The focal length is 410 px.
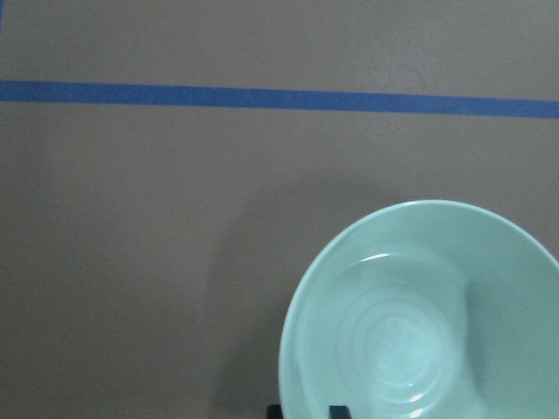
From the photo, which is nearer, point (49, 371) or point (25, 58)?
point (49, 371)

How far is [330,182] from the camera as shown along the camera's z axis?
7.70 inches

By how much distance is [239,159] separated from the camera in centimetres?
19.1

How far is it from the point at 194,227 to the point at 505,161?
16.1cm

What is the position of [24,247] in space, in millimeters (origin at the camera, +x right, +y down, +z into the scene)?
(-109, 15, 173)

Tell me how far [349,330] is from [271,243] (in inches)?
2.10

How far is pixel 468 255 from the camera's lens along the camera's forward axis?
0.180 meters

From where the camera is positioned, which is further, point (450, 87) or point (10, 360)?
point (450, 87)

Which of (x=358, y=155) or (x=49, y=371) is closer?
(x=49, y=371)

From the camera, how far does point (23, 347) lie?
0.166m

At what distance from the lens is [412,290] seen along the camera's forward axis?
19.0 cm

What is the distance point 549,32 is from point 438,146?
3.95 inches

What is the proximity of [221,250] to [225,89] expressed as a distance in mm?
78

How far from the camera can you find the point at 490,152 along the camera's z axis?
20.9 cm

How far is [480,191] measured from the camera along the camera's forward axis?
205 millimetres

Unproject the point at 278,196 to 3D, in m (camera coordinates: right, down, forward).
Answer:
(-0.001, -0.007, 0.191)

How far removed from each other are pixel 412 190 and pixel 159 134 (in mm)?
125

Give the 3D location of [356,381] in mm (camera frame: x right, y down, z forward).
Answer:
(35, 77, 184)

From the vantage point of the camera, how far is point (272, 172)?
0.193 m

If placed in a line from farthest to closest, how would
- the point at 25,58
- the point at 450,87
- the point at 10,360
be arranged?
the point at 450,87 → the point at 25,58 → the point at 10,360

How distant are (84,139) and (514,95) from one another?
21.9 cm

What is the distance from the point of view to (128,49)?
0.194 metres

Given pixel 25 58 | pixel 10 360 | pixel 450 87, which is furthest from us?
pixel 450 87
